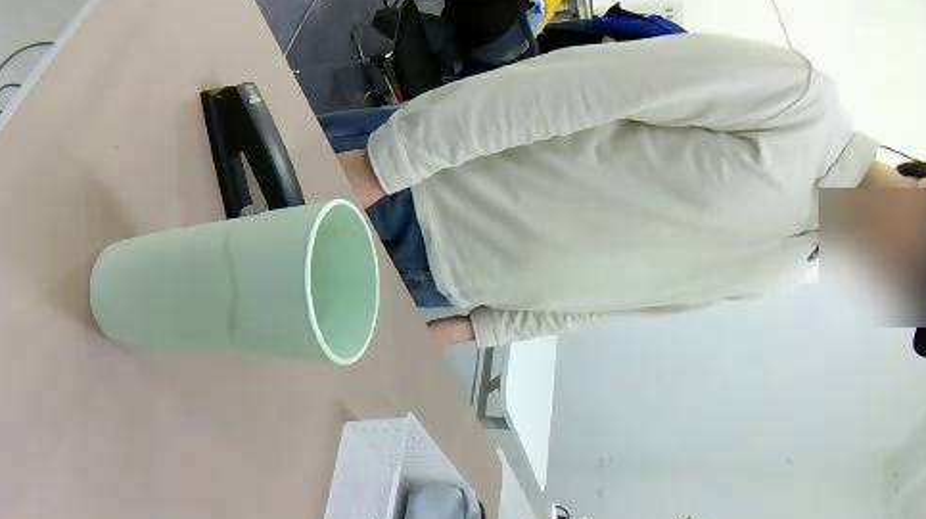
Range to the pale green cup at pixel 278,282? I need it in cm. 32.5 centimeters.
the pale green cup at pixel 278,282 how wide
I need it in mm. 69 millimeters.
